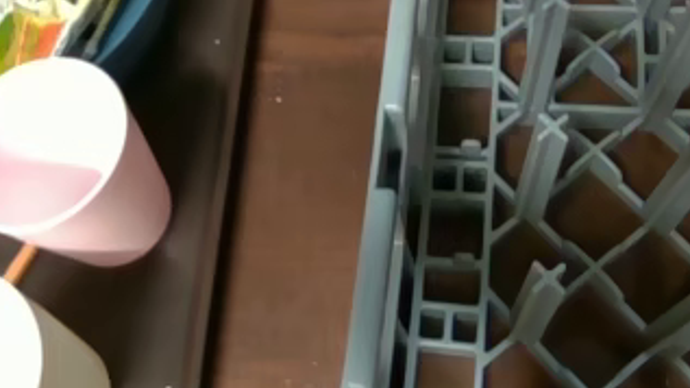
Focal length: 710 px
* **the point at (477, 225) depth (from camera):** 0.319 m
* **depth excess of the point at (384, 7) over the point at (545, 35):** 0.105 m
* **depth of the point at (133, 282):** 0.336 m
